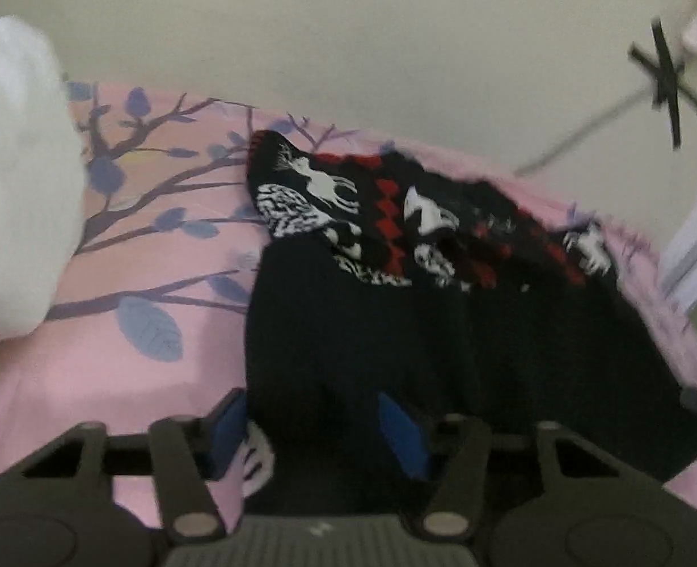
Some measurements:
Operator: Is there a pink tree-print bedsheet in view? True or false?
Robot: True
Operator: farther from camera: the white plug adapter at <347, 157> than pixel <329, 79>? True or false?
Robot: No white plug adapter in view
Operator: From where this photo was taken, how far away is pixel <526, 179>? Report lengths in centimetres. Digits only.
Robot: 49.1
